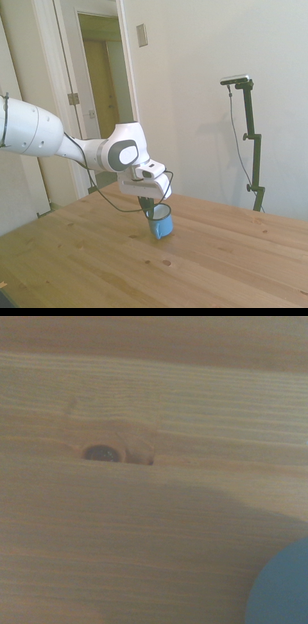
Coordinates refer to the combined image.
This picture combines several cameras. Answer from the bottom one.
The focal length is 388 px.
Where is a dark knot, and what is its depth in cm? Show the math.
Location: (101, 452)
Endpoints: (85, 451), (119, 454)
Apparent span = √((119 - 85)² + (454 - 451)²) = 34 px
Physical span ≈ 1.7 cm
Distance = focal length × physical span / apparent span = 388 × 1.7 / 34 = 19.4 cm
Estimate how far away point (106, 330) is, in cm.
21.5
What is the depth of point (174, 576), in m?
0.194
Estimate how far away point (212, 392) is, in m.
0.213
